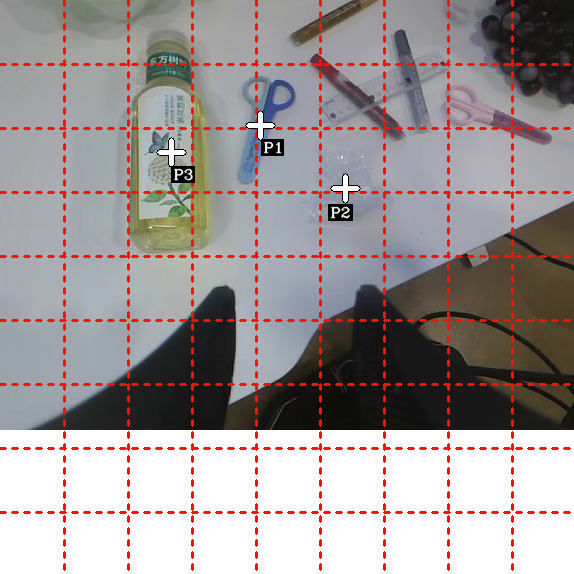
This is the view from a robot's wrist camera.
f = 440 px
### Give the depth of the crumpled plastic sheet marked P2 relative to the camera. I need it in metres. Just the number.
0.427

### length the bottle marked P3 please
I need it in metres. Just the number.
0.196

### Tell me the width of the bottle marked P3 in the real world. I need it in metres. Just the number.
0.060

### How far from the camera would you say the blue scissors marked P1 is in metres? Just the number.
0.435

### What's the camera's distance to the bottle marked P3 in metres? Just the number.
0.348

